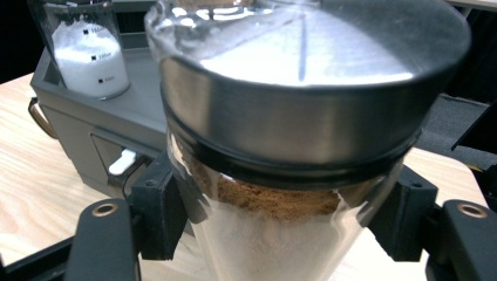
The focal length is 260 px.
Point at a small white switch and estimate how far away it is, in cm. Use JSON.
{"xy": [120, 166], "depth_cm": 19.4}
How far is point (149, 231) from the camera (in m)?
0.070
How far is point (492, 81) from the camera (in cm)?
177.1
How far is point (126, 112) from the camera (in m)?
0.191
